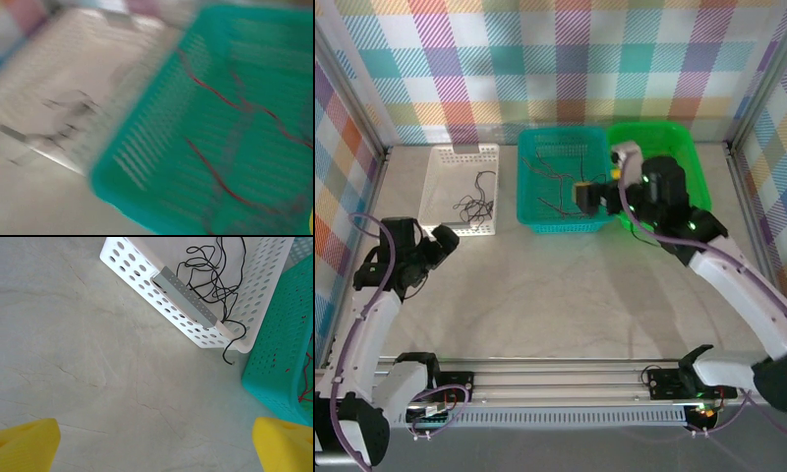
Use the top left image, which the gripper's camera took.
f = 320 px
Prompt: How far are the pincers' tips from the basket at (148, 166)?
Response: 13.9 inches

